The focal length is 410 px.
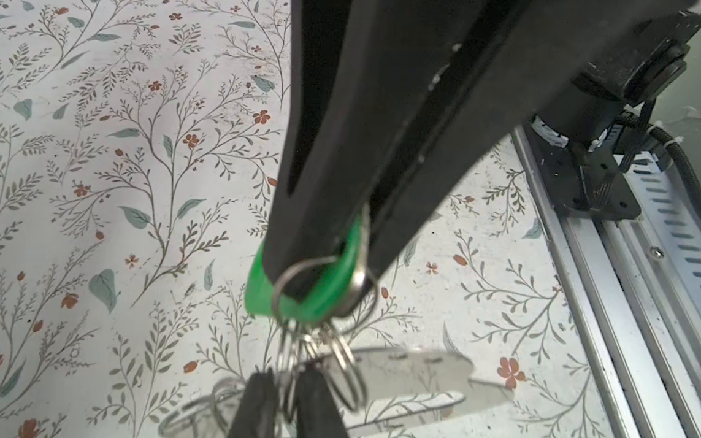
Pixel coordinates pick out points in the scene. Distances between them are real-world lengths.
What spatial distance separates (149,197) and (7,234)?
11.4 centimetres

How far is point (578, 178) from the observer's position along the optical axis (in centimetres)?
40.9

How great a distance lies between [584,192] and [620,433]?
0.173 meters

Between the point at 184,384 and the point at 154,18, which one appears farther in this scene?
the point at 154,18

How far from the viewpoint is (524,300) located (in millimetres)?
352

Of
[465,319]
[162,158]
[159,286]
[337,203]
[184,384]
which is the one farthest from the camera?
[162,158]

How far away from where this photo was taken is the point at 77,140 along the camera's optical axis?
0.361m

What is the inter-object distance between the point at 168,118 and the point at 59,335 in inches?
8.15

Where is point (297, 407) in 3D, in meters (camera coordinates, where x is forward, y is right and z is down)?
(0.090, -0.012, 0.036)

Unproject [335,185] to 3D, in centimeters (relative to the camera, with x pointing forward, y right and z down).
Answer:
(6.5, -0.3, -0.5)

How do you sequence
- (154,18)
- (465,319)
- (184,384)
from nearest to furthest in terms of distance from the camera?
(184,384), (465,319), (154,18)

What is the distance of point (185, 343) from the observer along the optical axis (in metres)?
0.291

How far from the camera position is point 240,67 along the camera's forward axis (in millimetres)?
444

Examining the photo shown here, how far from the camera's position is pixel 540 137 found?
439 mm

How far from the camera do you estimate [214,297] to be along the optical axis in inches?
12.21

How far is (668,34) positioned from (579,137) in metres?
0.109

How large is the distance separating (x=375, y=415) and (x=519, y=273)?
15.8cm

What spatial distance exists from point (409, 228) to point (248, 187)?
0.311 m

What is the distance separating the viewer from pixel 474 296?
1.138ft

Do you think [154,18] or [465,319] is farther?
[154,18]

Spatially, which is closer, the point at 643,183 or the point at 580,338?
the point at 580,338

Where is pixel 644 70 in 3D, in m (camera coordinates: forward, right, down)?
(0.343, 0.221, -0.110)

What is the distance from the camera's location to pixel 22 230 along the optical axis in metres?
0.309
